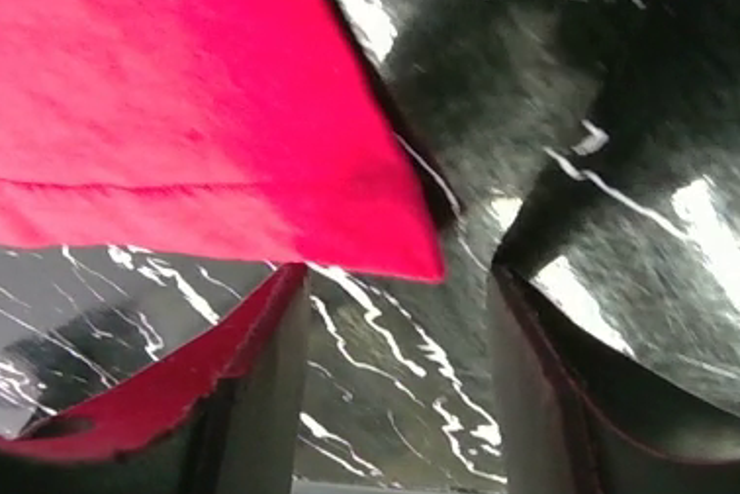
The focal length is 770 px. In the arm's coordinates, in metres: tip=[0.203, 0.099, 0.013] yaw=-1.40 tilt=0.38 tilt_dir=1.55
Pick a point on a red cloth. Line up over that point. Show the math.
Red cloth: at (51, 32)
Spot straight below the gripper: (404, 266)
Offset right in the image ≈ -0.068 m
Offset up in the image ≈ 0.040 m
Image right, in the arm's axes = (cos(yaw), sin(yaw)) = (cos(-1.40), sin(-1.40)) = (0.170, -0.985)
Image up, in the arm's axes = (-sin(yaw), cos(yaw)) = (0.985, 0.170)
Move = offset right × image right + offset up × image up = -0.068 × (0.170, -0.985) + 0.040 × (0.985, 0.170) = (0.028, 0.074) m
Target = tip + move = (0.203, 0.099) + (0.028, 0.074) = (0.231, 0.173) m
Distance to move = √(0.028² + 0.074²) = 0.079 m
Lined up already (within 0.02 m)? 0.079 ≥ 0.02, so no
